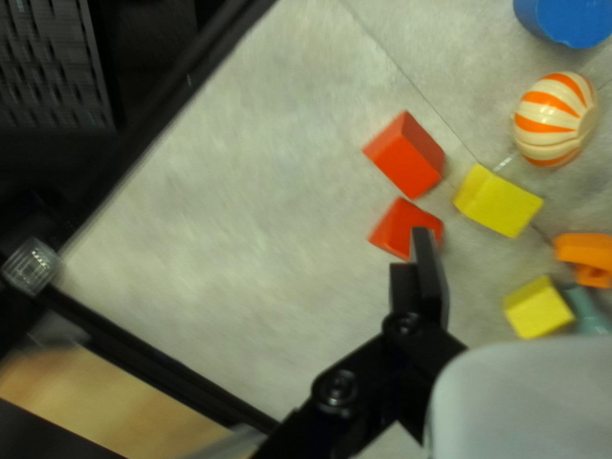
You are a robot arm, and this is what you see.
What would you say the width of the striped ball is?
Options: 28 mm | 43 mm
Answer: 43 mm
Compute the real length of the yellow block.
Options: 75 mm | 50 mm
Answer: 50 mm
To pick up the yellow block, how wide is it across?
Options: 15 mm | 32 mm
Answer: 32 mm
